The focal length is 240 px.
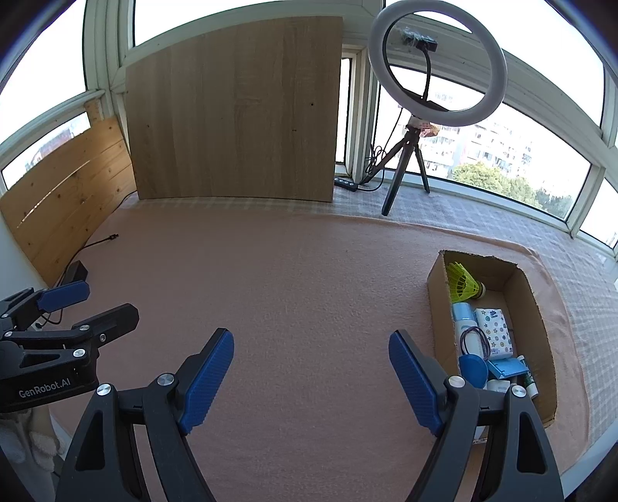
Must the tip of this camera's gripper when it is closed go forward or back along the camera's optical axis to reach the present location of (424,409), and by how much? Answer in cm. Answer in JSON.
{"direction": "back", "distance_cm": 6.5}

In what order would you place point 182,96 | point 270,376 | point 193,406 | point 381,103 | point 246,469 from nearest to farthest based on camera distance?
point 193,406 → point 246,469 → point 270,376 → point 182,96 → point 381,103

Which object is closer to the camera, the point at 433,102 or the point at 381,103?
the point at 433,102

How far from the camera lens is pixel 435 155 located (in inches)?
19.76

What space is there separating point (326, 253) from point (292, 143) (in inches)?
9.65

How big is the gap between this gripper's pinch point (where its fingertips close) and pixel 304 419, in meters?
0.123

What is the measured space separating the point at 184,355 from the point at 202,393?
20.1 cm

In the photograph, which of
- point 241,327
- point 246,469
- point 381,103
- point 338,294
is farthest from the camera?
point 381,103

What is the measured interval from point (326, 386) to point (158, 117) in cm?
65.2

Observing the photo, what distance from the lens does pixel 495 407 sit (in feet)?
0.172

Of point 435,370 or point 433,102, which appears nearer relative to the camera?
point 435,370

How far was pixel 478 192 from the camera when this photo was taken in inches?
19.80

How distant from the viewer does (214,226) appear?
0.390 metres

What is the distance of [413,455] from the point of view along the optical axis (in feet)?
0.534

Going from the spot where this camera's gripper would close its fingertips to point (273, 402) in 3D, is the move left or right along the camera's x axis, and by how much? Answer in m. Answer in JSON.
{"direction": "left", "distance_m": 0.038}

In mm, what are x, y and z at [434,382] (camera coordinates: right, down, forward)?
(42, 38, 68)

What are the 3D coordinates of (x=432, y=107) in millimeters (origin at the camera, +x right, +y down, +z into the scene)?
(221, -298, 326)

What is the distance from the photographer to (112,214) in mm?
444

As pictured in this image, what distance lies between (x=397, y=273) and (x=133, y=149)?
0.720 m

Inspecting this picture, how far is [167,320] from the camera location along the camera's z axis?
0.262 meters

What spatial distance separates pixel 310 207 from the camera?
1.402ft

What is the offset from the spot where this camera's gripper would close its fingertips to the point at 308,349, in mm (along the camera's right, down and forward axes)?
(-4, 48, 117)

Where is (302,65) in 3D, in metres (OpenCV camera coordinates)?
(-0.017, -0.374, 0.323)

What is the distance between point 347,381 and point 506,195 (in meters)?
0.652

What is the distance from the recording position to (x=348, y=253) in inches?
13.63

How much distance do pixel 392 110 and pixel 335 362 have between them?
0.533m

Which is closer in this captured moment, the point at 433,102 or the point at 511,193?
the point at 433,102
